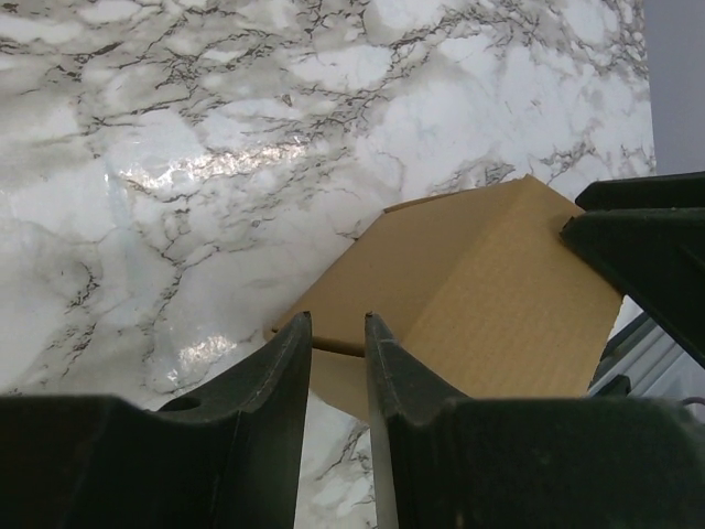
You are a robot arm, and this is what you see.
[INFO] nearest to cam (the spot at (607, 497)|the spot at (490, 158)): The spot at (607, 497)
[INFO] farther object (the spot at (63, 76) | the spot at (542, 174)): The spot at (542, 174)
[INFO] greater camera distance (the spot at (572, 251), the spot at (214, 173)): The spot at (214, 173)
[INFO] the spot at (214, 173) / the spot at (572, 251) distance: 0.168 m
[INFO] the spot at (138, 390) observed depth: 0.195 m
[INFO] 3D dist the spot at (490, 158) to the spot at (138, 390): 0.287 m
